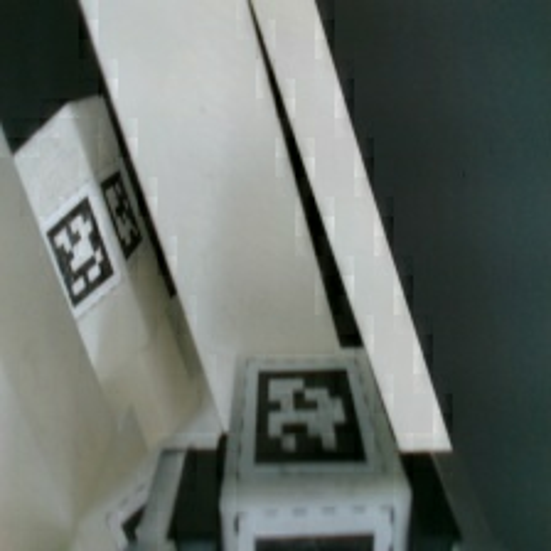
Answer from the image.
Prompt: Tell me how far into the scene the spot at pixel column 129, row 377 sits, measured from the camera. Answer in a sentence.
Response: Seen from the camera, the spot at pixel column 129, row 377 lies at a depth of 0.161m.

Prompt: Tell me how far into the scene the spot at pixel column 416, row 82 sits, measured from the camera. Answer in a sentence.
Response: Seen from the camera, the spot at pixel column 416, row 82 lies at a depth of 0.179m.

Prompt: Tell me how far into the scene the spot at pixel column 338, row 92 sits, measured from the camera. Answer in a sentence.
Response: Seen from the camera, the spot at pixel column 338, row 92 lies at a depth of 0.146m.

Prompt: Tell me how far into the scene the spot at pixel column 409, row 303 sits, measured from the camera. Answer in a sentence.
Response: Seen from the camera, the spot at pixel column 409, row 303 lies at a depth of 0.194m.

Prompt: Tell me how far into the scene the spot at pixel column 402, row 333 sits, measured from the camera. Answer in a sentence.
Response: Seen from the camera, the spot at pixel column 402, row 333 lies at a depth of 0.162m.

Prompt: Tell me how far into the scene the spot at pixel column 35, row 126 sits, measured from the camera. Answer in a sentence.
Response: Seen from the camera, the spot at pixel column 35, row 126 lies at a depth of 0.177m.

